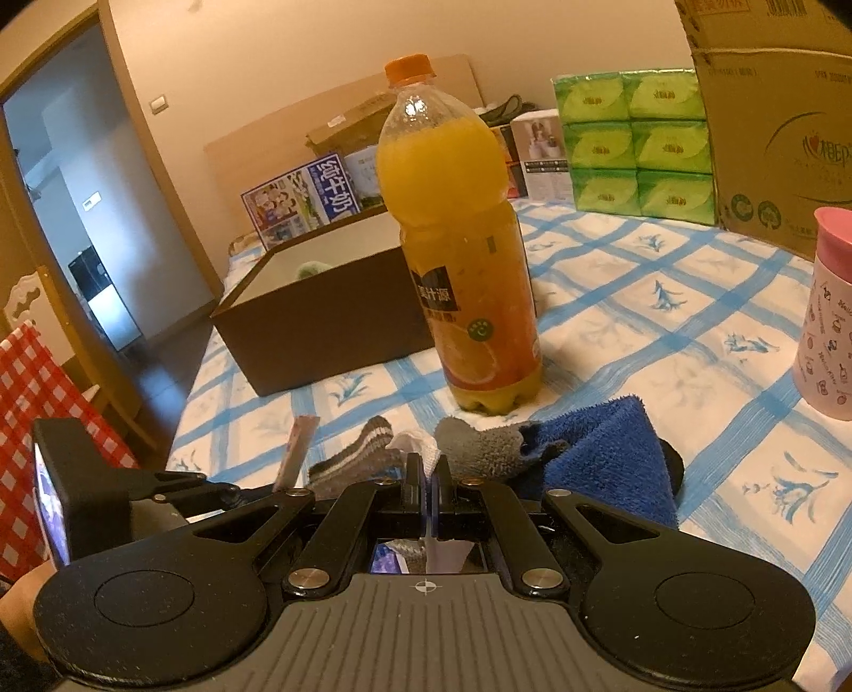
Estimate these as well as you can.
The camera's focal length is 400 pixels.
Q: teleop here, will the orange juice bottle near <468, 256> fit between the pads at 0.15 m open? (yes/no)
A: Yes
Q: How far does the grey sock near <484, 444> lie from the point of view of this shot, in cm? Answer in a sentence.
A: Looking through the camera, the grey sock near <484, 444> is about 18.4 cm away.
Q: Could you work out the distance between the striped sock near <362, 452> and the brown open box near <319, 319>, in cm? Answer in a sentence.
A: A straight line from the striped sock near <362, 452> to the brown open box near <319, 319> would be 17.6 cm long.
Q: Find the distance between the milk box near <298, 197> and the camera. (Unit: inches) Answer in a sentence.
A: The milk box near <298, 197> appears at a camera distance of 36.9 in.
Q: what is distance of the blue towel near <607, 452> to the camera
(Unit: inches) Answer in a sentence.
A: Looking through the camera, the blue towel near <607, 452> is about 6.0 in away.
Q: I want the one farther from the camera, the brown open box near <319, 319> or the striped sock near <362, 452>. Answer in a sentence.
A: In terms of distance to the camera, between the brown open box near <319, 319> and the striped sock near <362, 452> the larger belongs to the brown open box.
